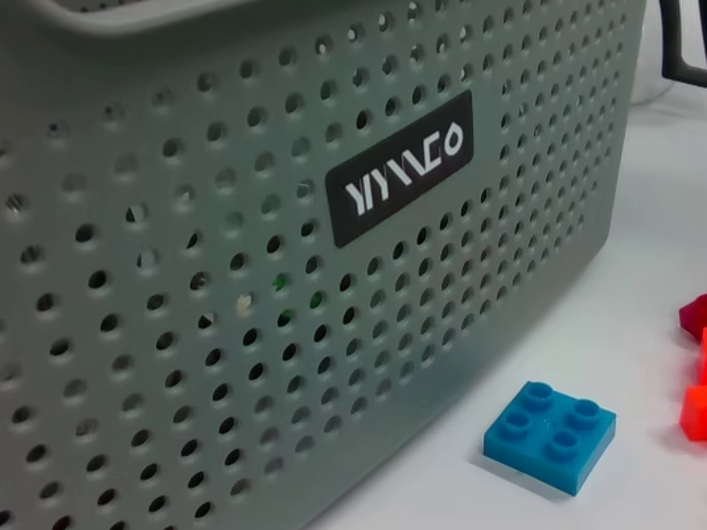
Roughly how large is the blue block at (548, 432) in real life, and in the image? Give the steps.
Real size ≈ 3.2 cm
Opposite edges: (502, 412), (598, 455)
Size in the image = √((598 - 502)² + (455 - 412)²) = 105 px
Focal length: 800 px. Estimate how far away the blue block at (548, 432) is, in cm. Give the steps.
Depth = focal length × real size / size in the image = 800 × 3.2 / 105 = 24.4 cm
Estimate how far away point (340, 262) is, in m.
0.20
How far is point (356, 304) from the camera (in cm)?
21.1
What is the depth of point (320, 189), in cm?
18.7
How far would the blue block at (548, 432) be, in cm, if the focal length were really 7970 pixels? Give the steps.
Depth = focal length × real size / size in the image = 7970 × 3.2 / 105 = 242.9 cm
